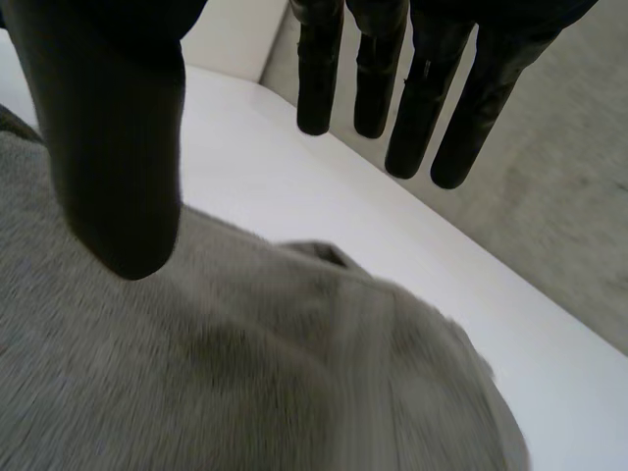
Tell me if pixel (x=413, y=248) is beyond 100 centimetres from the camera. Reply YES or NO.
NO

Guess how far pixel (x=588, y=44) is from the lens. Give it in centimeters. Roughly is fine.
49 centimetres

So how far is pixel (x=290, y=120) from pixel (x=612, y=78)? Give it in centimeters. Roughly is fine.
48 centimetres

